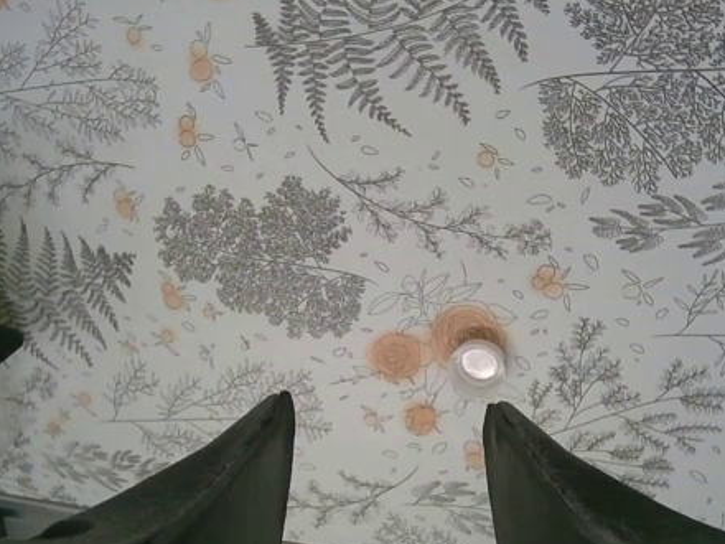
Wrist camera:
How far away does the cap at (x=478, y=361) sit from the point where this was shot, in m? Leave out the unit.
0.342
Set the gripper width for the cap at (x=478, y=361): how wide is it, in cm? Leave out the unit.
2.9
